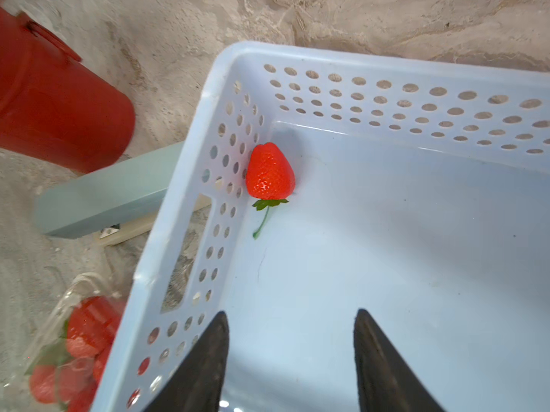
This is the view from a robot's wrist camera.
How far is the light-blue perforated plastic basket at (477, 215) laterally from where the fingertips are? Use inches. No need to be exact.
Right 5 inches.

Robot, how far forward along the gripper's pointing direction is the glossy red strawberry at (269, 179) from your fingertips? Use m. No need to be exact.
0.10 metres.

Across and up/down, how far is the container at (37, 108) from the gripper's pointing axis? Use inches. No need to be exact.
Left 8 inches and up 2 inches.

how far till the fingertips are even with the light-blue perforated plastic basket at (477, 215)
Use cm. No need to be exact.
9 centimetres.

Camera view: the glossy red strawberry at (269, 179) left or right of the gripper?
Left.

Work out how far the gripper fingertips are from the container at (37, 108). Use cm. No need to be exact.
24 centimetres.

